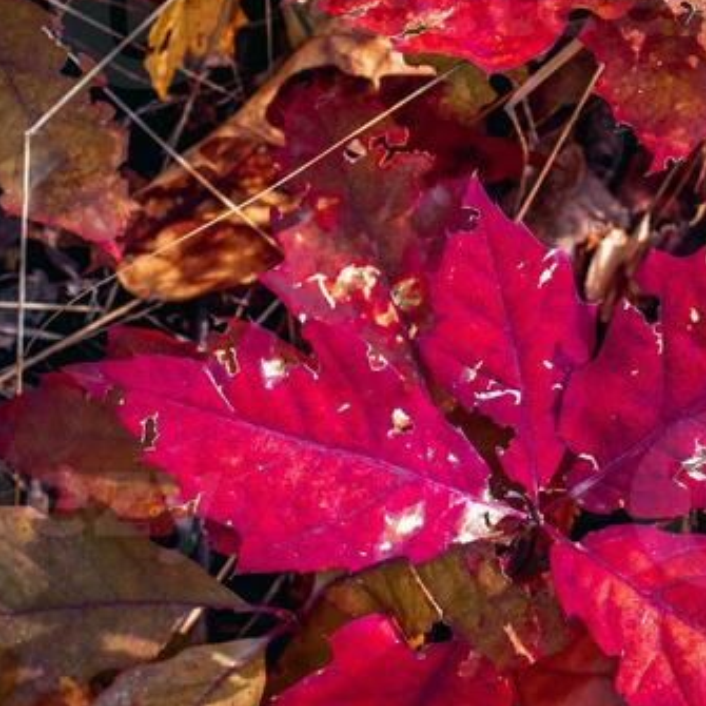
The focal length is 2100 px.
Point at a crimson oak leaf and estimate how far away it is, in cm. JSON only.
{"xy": [302, 447], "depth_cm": 46.5}
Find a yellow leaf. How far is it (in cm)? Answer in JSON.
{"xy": [197, 17], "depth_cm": 54.2}
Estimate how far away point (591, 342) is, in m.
0.48
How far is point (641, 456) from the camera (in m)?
0.47
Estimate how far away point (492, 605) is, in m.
0.48
